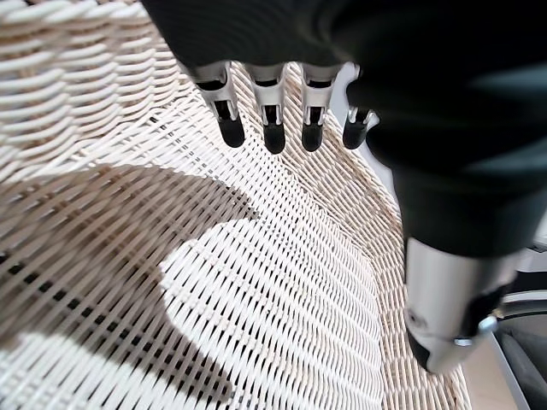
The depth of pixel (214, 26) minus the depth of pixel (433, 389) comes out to -151 mm.
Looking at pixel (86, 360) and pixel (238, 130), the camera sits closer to pixel (86, 360).
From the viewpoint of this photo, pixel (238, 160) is 213 mm away.
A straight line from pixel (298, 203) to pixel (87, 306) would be 181 mm long.
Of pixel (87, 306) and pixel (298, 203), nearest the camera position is pixel (87, 306).
